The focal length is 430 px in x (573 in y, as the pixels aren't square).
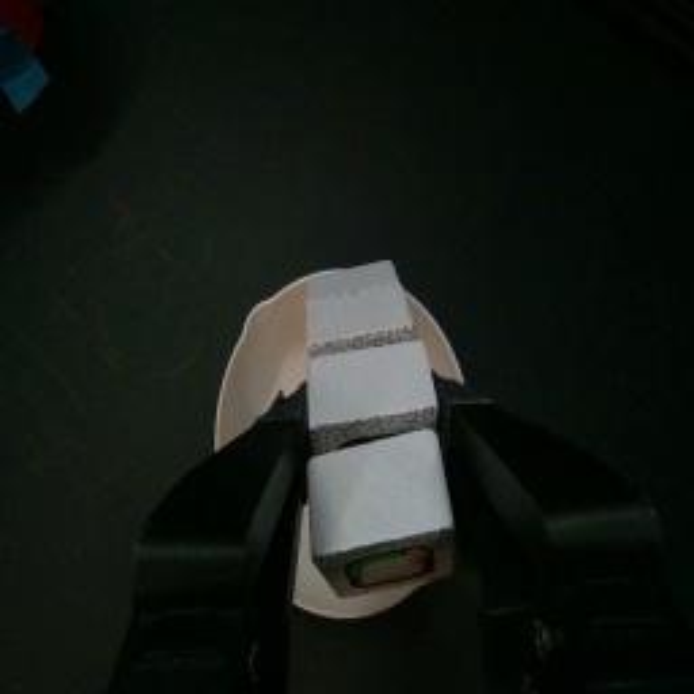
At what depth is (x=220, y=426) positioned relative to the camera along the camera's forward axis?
0.20 m

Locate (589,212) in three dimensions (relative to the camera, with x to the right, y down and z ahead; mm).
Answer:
(142, -59, 250)

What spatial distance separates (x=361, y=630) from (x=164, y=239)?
19.6 cm

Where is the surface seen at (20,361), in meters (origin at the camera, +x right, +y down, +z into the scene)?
(-0.187, 0.007, 0.239)

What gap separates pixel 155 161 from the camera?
262mm

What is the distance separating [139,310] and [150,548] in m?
0.20

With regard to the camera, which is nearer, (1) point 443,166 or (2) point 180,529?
(2) point 180,529

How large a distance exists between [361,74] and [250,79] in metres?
0.07

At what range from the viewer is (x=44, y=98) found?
27.2cm

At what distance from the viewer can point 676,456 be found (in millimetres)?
222

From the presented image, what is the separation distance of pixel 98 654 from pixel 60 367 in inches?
4.58

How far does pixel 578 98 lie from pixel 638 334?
11.7cm

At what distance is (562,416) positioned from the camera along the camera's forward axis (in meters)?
0.23

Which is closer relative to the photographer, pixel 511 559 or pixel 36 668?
pixel 511 559

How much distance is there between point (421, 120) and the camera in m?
0.26

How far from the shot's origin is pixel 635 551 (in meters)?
0.07

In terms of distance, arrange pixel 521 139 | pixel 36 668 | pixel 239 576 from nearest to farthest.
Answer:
1. pixel 239 576
2. pixel 36 668
3. pixel 521 139

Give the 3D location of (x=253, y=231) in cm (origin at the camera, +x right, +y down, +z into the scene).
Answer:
(-5.7, -5.0, 25.2)

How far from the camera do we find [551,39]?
0.28 meters

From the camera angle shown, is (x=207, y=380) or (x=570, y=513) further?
(x=207, y=380)

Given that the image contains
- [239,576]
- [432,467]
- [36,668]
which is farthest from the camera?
[36,668]

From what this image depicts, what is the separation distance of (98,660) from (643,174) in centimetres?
36.2

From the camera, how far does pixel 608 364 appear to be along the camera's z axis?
0.763ft
